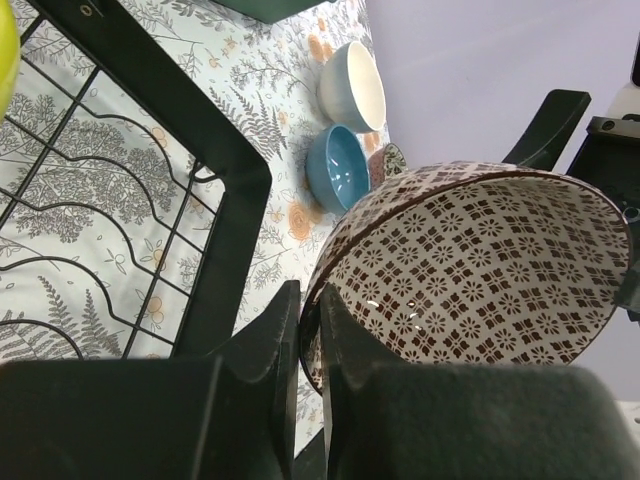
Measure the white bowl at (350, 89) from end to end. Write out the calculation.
Actual size ~ 10.7 cm
Edges: (339, 48), (360, 132)
Size in the image = sqrt((360 - 339)**2 + (132 - 48)**2) = 87 px
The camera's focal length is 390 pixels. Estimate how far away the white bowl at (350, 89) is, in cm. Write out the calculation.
Distance = focal length * actual size / size in the image = 390 * 10.7 / 87 = 48.0 cm
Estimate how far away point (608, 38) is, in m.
0.61
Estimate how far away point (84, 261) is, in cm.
24.6
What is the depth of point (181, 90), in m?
0.25
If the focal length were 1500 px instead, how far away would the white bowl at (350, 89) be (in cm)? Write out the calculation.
Distance = focal length * actual size / size in the image = 1500 * 10.7 / 87 = 184.5 cm
